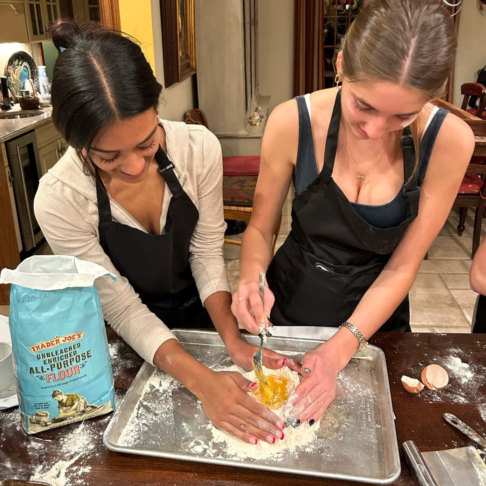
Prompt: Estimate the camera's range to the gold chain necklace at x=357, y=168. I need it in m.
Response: Approximately 1.387 m.

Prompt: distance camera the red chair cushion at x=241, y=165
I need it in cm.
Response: 303.5 cm from the camera.

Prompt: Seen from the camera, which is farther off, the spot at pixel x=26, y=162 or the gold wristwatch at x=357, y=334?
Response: The spot at pixel x=26, y=162 is farther.

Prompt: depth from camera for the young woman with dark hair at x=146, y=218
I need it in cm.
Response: 135.4 cm or so.

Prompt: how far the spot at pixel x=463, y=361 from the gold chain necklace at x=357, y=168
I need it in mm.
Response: 389 mm or so.

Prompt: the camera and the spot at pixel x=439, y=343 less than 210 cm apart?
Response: Yes

